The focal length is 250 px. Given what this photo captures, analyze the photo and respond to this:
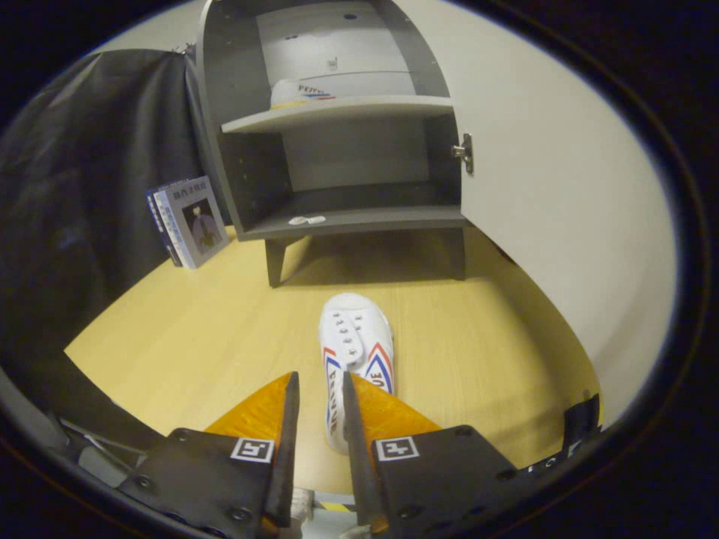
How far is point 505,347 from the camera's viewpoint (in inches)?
10.80

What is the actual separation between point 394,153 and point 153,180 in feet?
2.639

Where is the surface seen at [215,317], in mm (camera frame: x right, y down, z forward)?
(-253, 98, 373)

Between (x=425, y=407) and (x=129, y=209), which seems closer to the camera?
(x=425, y=407)

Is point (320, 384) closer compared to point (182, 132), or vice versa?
point (320, 384)

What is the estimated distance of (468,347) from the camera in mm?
285

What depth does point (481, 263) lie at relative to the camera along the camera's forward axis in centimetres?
45.6

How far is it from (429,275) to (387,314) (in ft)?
0.437

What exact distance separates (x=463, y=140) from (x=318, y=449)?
0.452 meters

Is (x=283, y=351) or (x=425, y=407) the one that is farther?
(x=283, y=351)

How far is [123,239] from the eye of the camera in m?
0.523

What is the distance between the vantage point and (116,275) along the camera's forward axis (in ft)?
1.685

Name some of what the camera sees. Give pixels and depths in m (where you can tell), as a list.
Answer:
- white shoe [356, 352]: 0.224 m
- shoe cabinet [326, 112]: 0.302 m
- white door [550, 195]
- pale yellow wood floor [198, 337]: 0.329 m

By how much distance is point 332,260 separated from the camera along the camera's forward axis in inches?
20.07

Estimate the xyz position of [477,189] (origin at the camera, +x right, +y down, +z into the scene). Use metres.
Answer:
(0.152, -0.116, 0.271)

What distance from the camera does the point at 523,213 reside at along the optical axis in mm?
183

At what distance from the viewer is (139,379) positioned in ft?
0.764

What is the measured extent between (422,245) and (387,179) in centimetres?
22.4
